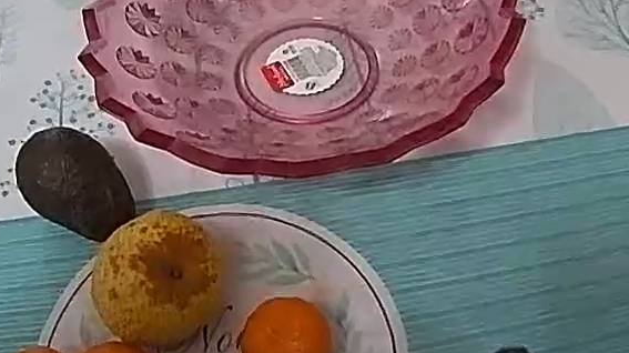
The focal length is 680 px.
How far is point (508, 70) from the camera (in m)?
0.442
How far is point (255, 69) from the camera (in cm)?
47.3
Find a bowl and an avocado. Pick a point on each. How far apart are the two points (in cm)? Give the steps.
Bowl: pixel (303, 27), depth ≈ 49.3 cm
Avocado: pixel (69, 178), depth ≈ 38.4 cm
Offset across the image ≈ 18.2 cm
Depth offset = 49.3 - 38.4 = 10.9 cm
Straight-line distance = √(offset across the image² + depth offset²) = √(18.2² + 10.9²) = 21.2 cm
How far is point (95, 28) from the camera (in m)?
0.424
